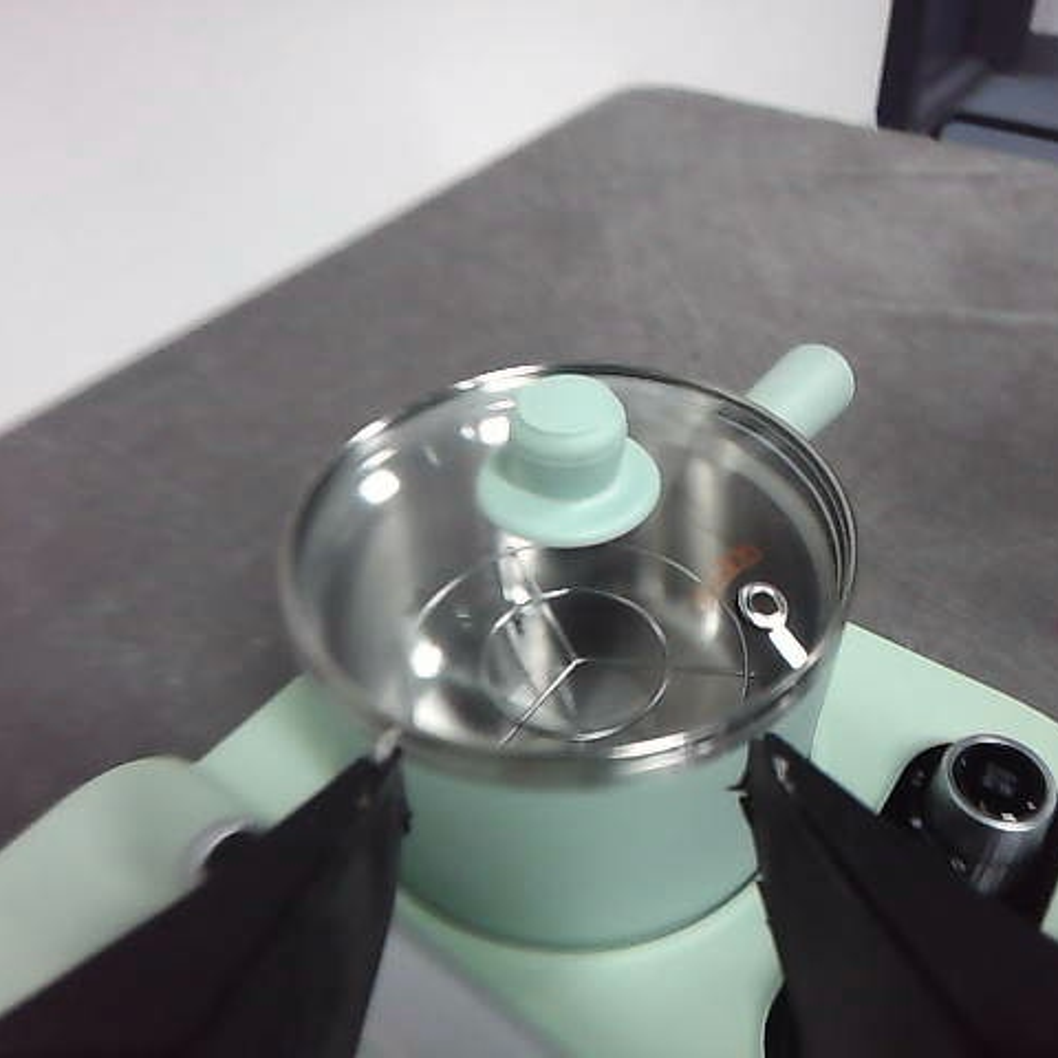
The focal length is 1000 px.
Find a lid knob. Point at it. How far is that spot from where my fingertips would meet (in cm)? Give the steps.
Where the fingertips would meet: pixel (584, 770), depth ≈ 12.3 cm
Lid knob: pixel (571, 483), depth ≈ 25.4 cm
Forward = object depth − fingertip depth = 25.4 − 12.3 = 13.1 cm
Right of the fingertips ≈ -0.2 cm
Down from the fingertips ≈ -4.2 cm
Total distance = √(forward² + right² + down²) = √(13.1² + (-0.2)² + (-4.2)²) = 13.8 cm
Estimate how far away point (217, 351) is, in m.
0.617
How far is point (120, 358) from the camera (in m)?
0.612
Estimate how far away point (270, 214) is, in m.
0.661
